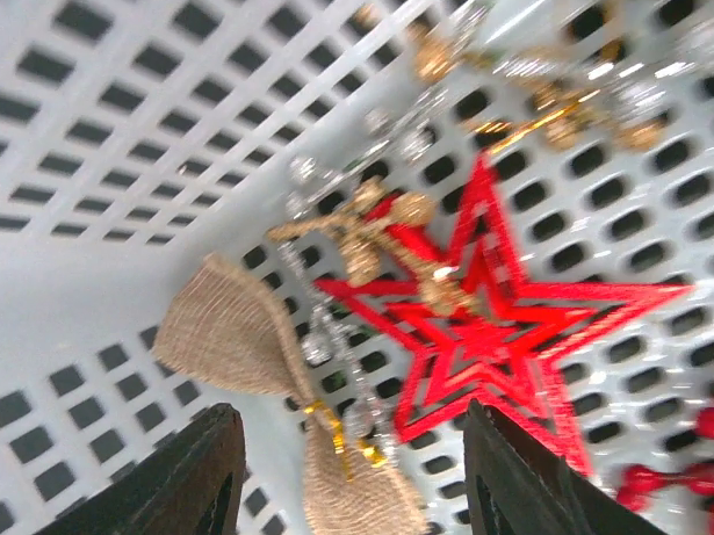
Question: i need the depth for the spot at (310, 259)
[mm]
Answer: 142 millimeters

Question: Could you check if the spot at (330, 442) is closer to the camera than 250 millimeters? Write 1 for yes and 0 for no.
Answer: 1

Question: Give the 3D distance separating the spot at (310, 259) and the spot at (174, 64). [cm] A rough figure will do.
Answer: 7 centimeters

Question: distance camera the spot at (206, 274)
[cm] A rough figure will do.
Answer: 13 centimeters

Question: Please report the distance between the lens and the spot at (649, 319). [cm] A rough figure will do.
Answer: 12 centimeters

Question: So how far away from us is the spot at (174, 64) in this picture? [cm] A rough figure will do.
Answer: 9 centimeters

